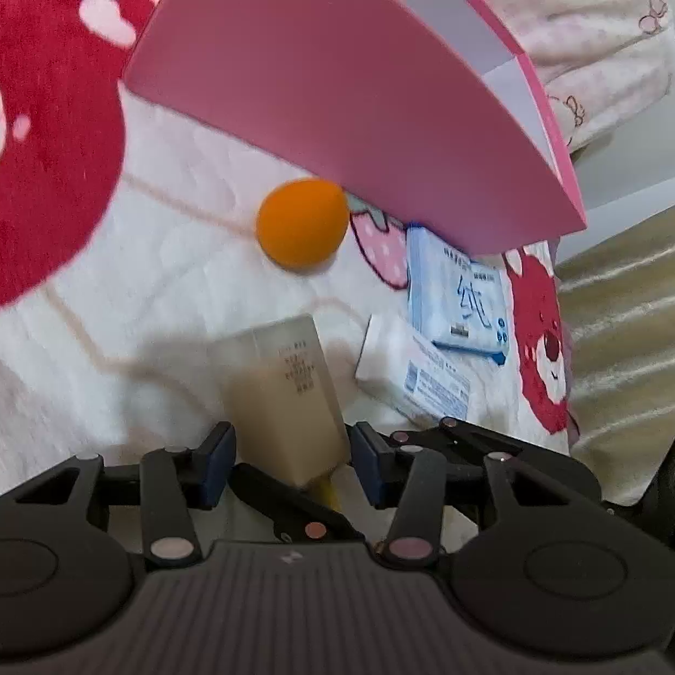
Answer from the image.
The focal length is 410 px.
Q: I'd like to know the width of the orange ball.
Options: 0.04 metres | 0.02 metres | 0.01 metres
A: 0.04 metres
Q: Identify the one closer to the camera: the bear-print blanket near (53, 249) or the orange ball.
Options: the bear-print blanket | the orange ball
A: the bear-print blanket
